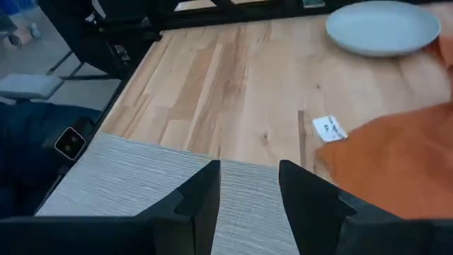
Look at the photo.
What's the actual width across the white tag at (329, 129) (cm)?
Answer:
3.7cm
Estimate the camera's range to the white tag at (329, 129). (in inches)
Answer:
13.5in
